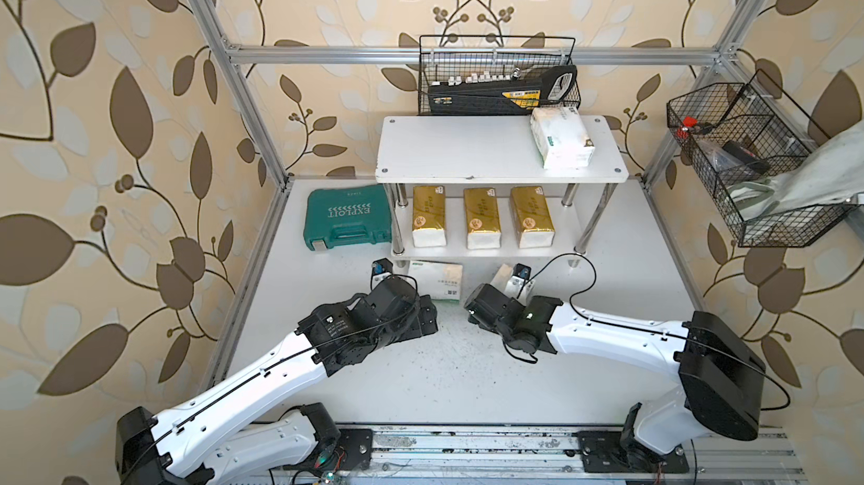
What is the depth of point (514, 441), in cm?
76.7
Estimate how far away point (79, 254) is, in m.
0.581
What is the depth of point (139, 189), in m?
0.700
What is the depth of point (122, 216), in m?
0.665
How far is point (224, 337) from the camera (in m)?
0.956
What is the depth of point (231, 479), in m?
0.512
